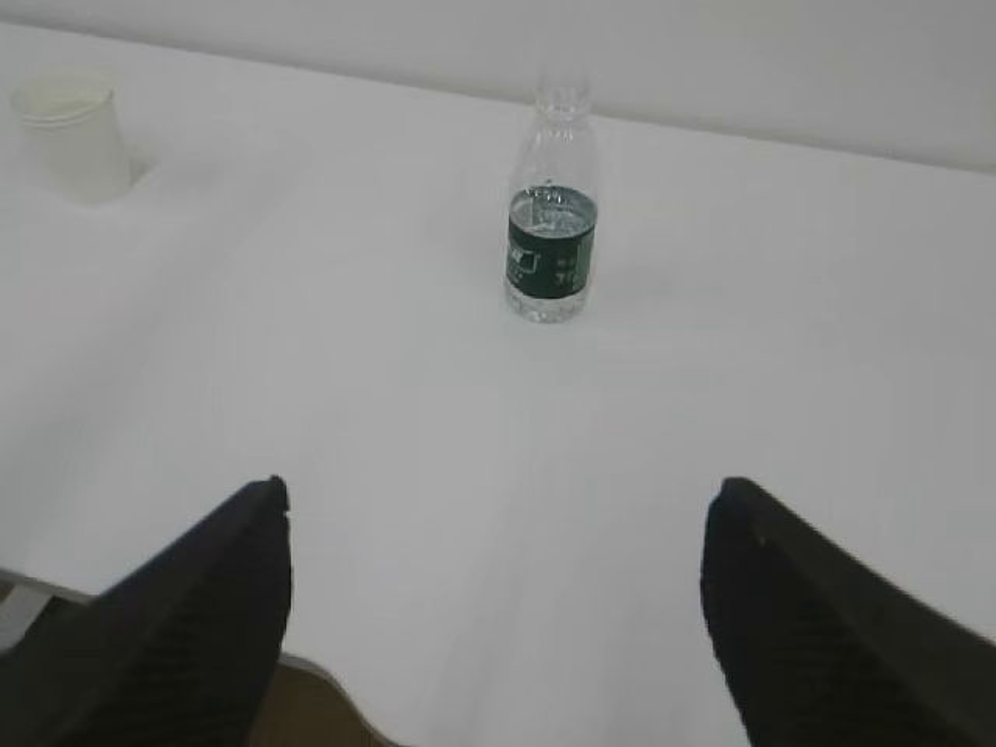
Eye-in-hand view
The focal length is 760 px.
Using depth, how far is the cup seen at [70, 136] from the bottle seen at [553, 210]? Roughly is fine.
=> ~383 mm
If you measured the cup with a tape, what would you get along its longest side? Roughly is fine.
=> ~116 mm
